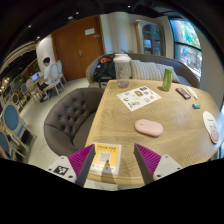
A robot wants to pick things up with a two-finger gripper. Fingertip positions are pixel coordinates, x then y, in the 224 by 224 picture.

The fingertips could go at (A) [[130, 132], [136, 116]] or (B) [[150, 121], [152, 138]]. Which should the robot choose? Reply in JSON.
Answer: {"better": "B", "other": "slips"}

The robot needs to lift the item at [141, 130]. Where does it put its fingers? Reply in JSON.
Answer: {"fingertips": [[145, 138], [146, 119]]}

